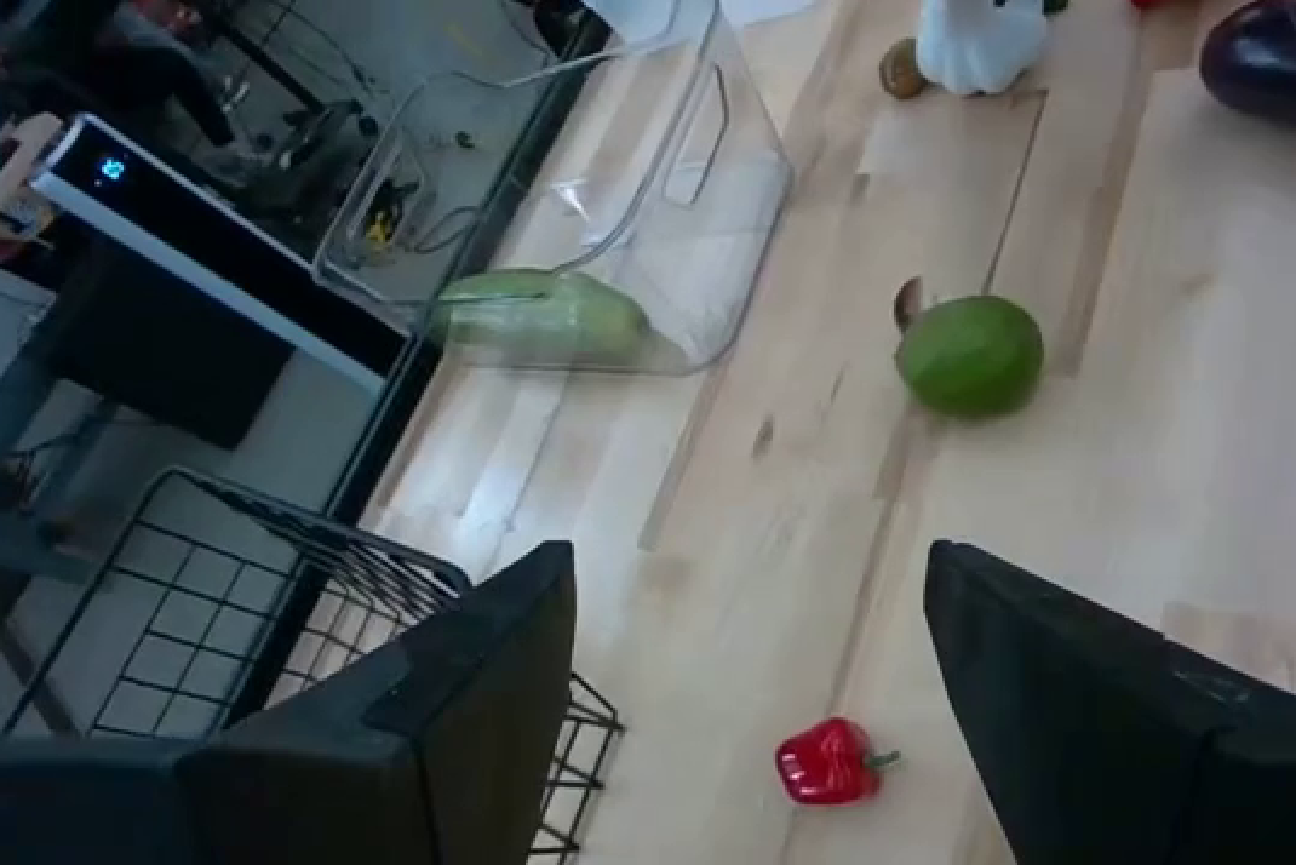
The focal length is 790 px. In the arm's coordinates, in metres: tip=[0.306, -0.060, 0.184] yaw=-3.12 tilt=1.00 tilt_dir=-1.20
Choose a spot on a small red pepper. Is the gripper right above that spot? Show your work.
Small red pepper: pixel (834, 762)
Where the gripper would land: (1003, 776)
Offset right in the image ≈ -0.051 m
Offset up in the image ≈ 0.006 m
Image right, in the arm's axes = (cos(yaw), sin(yaw)) = (cos(-3.12), sin(-3.12)) = (-1.000, -0.022)
Image up, in the arm's axes = (-sin(yaw), cos(yaw)) = (0.022, -1.000)
Move = offset right × image right + offset up × image up = -0.051 × (-1.000, -0.022) + 0.006 × (0.022, -1.000) = (0.051, -0.005) m
New position = tip + move = (0.306, -0.060) + (0.051, -0.005) = (0.357, -0.065) m
Distance to move = √(0.051² + (-0.005)²) = 0.051 m
Lined up (within 0.02 m)? 0.051 ≥ 0.02, so no
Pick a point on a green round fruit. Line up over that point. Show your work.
Green round fruit: pixel (970, 352)
Where the gripper would land: (1003, 776)
Offset right in the image ≈ 0.024 m (as if seen from straight overhead; perspective puts the point's pixel left of the landing spot)
Offset up in the image ≈ 0.138 m
Image right, in the arm's axes = (cos(yaw), sin(yaw)) = (cos(-3.12), sin(-3.12)) = (-1.000, -0.022)
Image up, in the arm's axes = (-sin(yaw), cos(yaw)) = (0.022, -1.000)
Move = offset right × image right + offset up × image up = 0.024 × (-1.000, -0.022) + 0.138 × (0.022, -1.000) = (-0.021, -0.139) m
New position = tip + move = (0.306, -0.060) + (-0.021, -0.139) = (0.285, -0.199) m
Distance to move = √((-0.021)² + (-0.139)²) = 0.141 m
Already lined up (within 0.02 m)? 0.141 ≥ 0.02, so no
